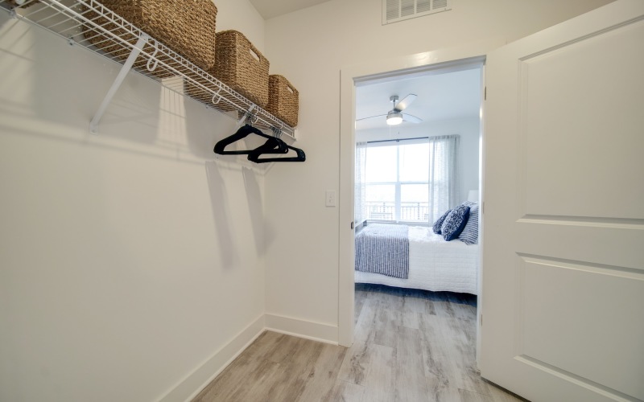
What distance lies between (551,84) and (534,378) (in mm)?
1560

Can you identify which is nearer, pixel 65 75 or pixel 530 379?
pixel 65 75

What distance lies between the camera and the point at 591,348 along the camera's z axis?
1104 mm

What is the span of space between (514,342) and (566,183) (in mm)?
910

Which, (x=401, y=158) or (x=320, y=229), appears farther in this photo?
(x=401, y=158)

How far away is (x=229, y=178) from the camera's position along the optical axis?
155cm

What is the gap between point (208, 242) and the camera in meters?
1.38

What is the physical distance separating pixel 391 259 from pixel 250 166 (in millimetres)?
1935

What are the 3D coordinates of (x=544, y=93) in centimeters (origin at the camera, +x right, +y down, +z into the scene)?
(117, -56, 120)

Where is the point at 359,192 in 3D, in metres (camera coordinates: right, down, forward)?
(0.83, -0.19, 5.11)

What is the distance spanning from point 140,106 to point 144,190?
0.37 metres

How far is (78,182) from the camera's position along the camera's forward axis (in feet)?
2.67

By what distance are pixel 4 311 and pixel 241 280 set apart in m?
1.09

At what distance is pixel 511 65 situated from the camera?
129cm

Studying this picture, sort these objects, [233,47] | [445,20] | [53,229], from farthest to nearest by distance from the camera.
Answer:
[445,20]
[233,47]
[53,229]

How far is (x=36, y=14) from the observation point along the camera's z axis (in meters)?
0.73

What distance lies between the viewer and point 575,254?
3.71ft

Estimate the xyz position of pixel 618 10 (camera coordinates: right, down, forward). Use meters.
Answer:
(1.34, -0.86, 1.03)

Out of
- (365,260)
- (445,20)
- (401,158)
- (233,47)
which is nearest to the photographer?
(233,47)

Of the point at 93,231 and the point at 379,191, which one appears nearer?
the point at 93,231

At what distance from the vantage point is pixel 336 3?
1.71 metres

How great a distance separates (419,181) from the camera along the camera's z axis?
4.80 meters

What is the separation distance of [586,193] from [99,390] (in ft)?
7.48
